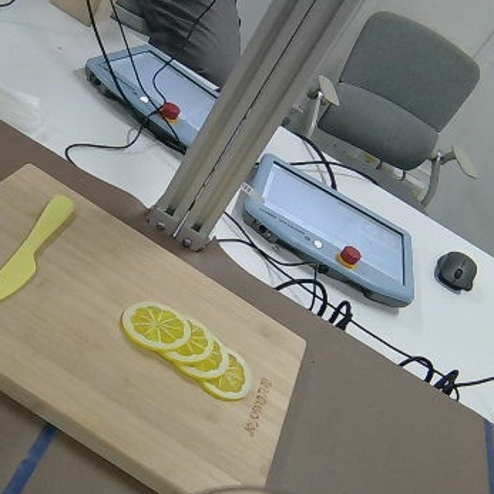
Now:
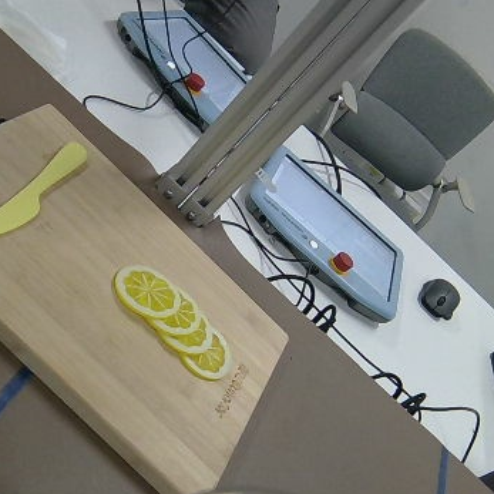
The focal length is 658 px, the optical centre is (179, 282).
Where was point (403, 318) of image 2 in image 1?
[423, 298]
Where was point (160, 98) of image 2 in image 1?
[139, 134]
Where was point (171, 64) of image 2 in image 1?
[144, 99]
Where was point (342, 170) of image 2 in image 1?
[332, 164]
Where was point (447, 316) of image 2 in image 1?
[468, 287]
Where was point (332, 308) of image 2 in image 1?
[346, 304]
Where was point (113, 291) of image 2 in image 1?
[122, 332]
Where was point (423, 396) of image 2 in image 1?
[456, 373]
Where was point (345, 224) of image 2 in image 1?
[345, 217]
